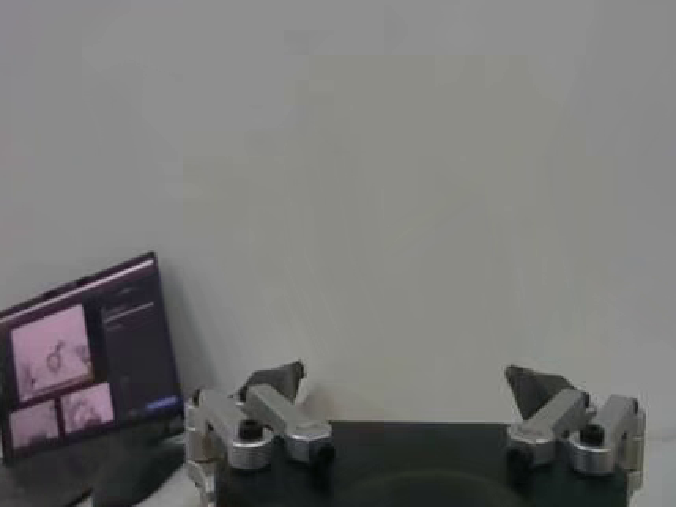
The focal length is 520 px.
> Depth estimate for the laptop seen at (85, 364), please. Report lengths in cm. Round it.
85 cm.
